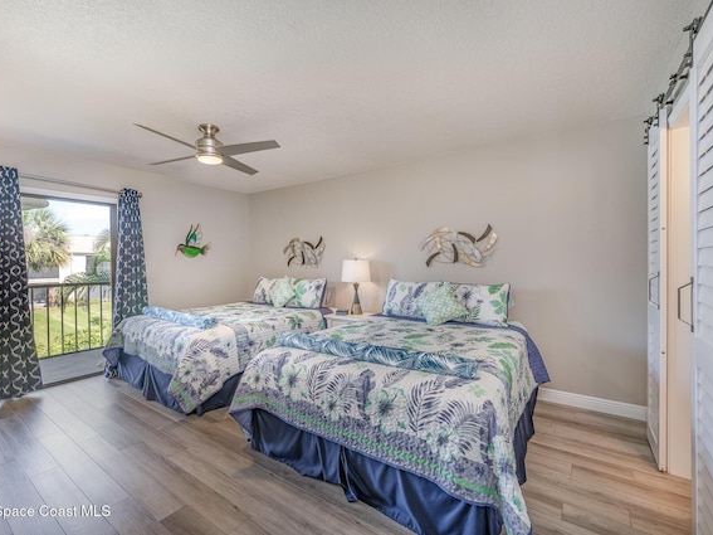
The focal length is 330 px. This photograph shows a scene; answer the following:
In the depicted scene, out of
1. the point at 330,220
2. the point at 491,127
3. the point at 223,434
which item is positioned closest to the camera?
the point at 223,434

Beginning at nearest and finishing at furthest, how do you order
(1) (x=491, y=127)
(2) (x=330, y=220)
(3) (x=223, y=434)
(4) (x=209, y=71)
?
(4) (x=209, y=71), (3) (x=223, y=434), (1) (x=491, y=127), (2) (x=330, y=220)

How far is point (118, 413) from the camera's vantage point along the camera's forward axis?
279cm

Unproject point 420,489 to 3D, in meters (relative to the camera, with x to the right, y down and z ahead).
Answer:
(0.31, 1.07, 1.63)

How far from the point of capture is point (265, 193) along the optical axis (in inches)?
208

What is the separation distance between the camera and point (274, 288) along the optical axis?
4.46 m

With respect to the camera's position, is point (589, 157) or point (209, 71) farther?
point (589, 157)

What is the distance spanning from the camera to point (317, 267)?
4.75m

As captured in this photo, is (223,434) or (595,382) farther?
(595,382)

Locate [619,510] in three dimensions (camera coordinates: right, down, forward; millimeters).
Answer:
(1354, 1254, 1766)

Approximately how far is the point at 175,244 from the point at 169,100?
2.62 metres

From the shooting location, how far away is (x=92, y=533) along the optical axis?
157 centimetres

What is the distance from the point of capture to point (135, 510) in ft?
5.62

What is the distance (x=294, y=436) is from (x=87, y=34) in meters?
2.49

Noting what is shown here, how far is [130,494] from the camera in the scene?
183 cm

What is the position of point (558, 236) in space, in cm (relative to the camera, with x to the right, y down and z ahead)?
(184, -29, 310)

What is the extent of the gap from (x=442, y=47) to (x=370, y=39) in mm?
400

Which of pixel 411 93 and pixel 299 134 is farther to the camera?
pixel 299 134

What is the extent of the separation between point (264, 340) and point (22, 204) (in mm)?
2905

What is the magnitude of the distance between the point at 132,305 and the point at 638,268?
203 inches

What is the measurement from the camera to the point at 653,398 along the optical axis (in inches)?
90.4

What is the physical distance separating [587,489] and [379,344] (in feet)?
4.67

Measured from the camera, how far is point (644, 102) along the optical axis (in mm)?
2548
